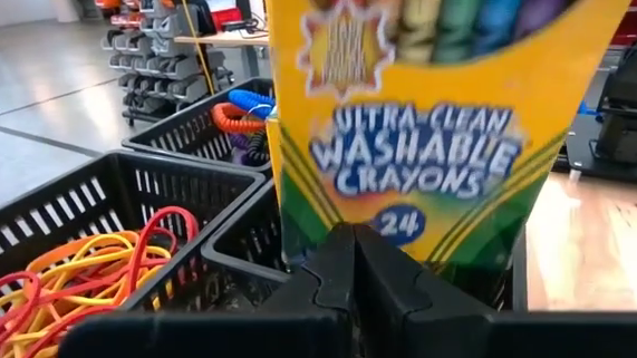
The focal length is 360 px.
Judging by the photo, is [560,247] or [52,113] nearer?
[560,247]

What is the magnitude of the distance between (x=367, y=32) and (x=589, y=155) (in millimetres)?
561

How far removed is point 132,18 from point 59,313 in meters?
3.089

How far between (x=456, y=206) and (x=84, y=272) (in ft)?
0.560

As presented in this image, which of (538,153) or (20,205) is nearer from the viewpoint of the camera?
(538,153)

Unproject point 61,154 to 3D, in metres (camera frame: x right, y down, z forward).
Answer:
(-1.919, -0.184, 2.682)

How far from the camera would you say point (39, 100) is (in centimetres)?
381.5

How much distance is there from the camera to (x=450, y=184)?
0.102 m

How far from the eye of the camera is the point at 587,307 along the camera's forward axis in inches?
12.57

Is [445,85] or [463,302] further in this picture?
[445,85]

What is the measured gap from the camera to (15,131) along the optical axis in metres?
3.179

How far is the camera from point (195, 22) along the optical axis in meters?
2.297

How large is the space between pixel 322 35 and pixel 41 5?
6.576 meters

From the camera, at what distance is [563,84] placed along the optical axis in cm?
8.7

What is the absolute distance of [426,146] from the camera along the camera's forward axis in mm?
96

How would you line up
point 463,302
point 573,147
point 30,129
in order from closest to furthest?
point 463,302 → point 573,147 → point 30,129

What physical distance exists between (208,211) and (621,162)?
1.802ft

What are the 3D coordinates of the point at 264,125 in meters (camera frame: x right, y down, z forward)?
(-0.042, -0.042, 0.285)

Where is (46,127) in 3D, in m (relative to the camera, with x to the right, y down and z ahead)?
(-2.429, -0.458, 3.199)

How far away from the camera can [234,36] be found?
7.264 feet

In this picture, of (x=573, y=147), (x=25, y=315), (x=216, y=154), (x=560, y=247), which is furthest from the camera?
(x=573, y=147)

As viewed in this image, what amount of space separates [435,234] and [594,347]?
0.250 ft

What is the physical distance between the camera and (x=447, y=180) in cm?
10.1
